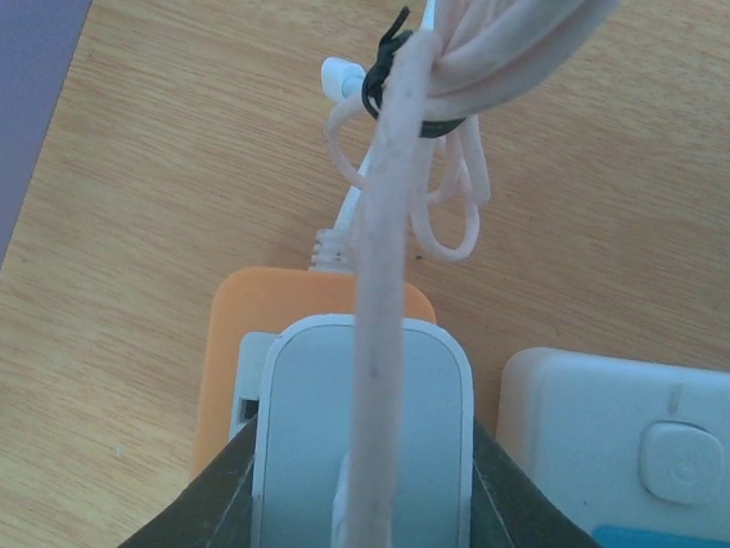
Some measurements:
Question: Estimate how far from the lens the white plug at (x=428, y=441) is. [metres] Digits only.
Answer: 0.074

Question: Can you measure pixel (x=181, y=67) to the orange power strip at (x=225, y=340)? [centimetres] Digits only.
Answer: 8.7

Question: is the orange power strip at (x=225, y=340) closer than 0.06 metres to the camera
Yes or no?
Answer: No.

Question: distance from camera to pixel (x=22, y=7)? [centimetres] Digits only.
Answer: 13.1

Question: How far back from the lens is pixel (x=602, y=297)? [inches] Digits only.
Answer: 5.4

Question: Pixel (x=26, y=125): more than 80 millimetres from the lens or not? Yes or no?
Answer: Yes.

